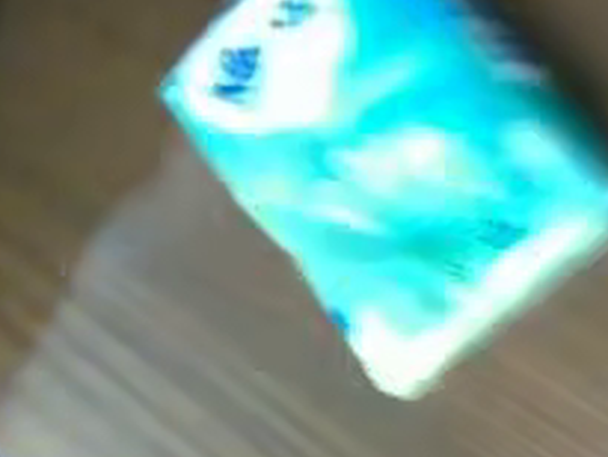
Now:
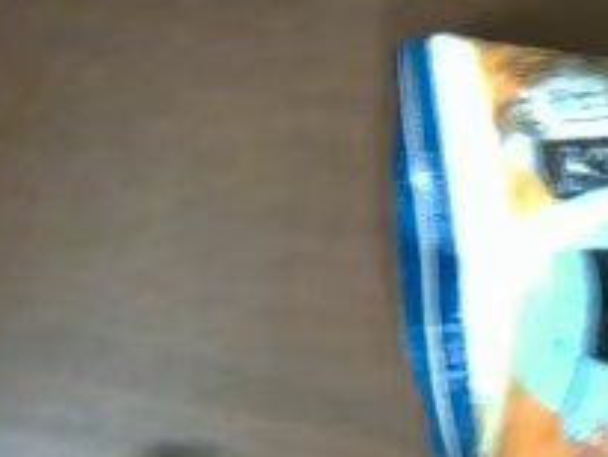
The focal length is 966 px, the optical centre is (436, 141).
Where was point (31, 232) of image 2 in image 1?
out of view
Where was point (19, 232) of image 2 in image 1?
out of view
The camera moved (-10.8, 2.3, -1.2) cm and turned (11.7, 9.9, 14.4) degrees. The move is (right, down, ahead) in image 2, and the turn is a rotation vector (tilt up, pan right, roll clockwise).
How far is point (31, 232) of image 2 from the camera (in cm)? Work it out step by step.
In image 1: out of view, so can't triangulate
Estimated depth ≈ 24.4 cm
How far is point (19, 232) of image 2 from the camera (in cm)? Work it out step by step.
In image 1: out of view, so can't triangulate
Estimated depth ≈ 24.5 cm
